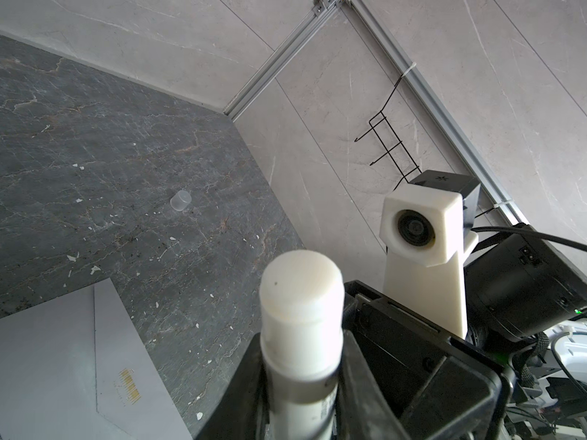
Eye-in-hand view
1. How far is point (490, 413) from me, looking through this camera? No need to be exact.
Roughly 11 cm
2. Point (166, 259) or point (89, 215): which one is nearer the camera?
Point (89, 215)
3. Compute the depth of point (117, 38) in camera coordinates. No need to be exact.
Roughly 46 cm
